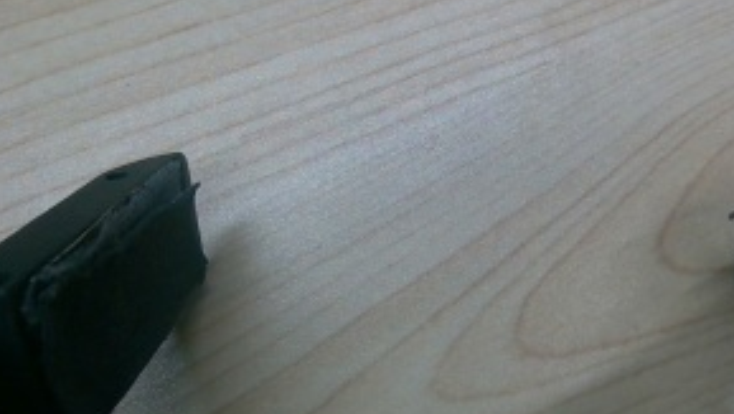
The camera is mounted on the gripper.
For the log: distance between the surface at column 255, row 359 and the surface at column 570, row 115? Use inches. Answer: 3.5 inches.
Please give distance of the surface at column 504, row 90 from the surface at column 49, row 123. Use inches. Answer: 4.2 inches.
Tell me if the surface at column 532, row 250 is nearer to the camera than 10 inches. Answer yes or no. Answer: Yes.
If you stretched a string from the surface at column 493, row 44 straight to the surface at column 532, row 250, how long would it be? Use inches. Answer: 2.0 inches.
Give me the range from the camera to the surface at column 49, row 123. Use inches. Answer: 5.3 inches.
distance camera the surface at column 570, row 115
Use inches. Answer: 5.0 inches.
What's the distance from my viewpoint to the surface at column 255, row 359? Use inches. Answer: 4.6 inches.
